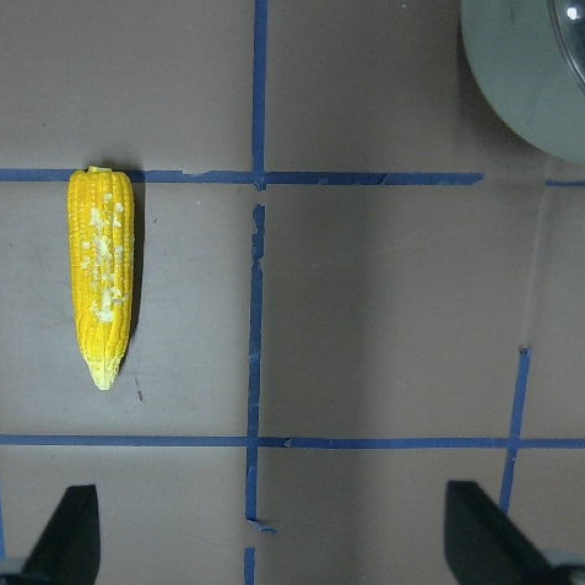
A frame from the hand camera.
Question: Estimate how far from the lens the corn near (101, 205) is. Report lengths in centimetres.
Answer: Somewhere near 42.8 centimetres.

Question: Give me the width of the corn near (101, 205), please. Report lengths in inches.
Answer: It measures about 1.8 inches.

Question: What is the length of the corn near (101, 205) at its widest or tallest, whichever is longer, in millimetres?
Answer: It comes to about 182 millimetres.

